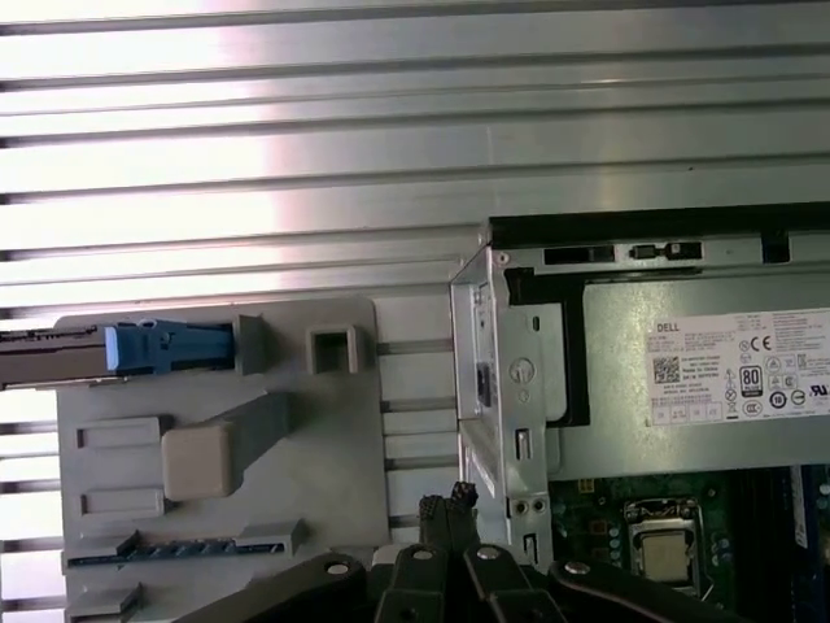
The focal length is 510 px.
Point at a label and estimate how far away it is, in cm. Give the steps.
Position in the image: (730, 366)
Opposite edges: (736, 315), (743, 421)
Size in pixels = sqrt((743 - 736)**2 + (421 - 315)**2) = 106 px
True size ~ 4.2 cm
Distance = focal length * true size / size in pixels = 510 * 4.2 / 106 = 20.2 cm
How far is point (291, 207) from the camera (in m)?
0.357
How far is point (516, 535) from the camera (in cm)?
18.3
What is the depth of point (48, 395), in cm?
35.0
